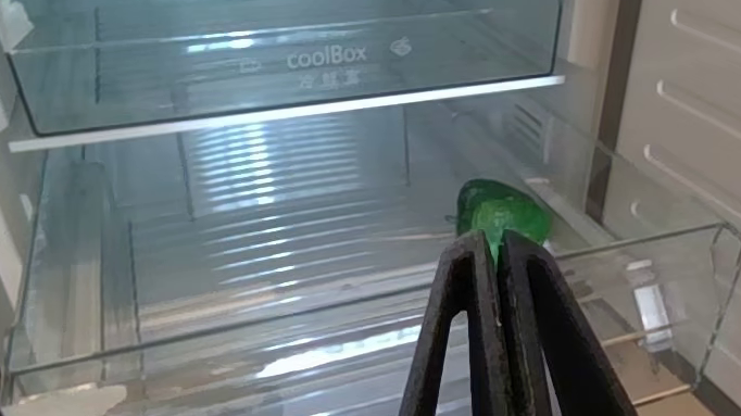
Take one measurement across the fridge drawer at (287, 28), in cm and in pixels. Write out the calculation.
Actual size ~ 43.2 cm
Edges: (1, 41), (558, 17)
Size in the image = sqrt((558 - 1)**2 + (41 - 17)**2) = 558 px
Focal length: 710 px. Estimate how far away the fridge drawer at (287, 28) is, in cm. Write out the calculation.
Depth = focal length * actual size / size in the image = 710 * 43.2 / 558 = 55.0 cm
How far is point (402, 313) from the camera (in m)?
0.402
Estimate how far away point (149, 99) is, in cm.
53.1
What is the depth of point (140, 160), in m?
0.697
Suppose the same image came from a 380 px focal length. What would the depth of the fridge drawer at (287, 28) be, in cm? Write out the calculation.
Depth = focal length * actual size / size in the image = 380 * 43.2 / 558 = 29.4 cm
